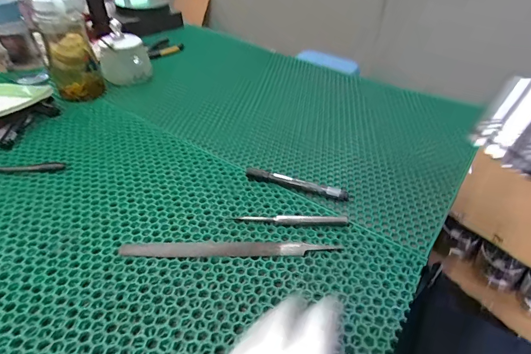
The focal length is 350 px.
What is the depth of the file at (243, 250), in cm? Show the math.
Opposite edges: (117, 250), (342, 249)
Physical size ≈ 25.3 cm
Apparent size = √((342 - 117)² + (250 - 249)²) = 225 px
Depth = focal length · physical size / apparent size = 350 · 25.3 / 225 = 39.4 cm
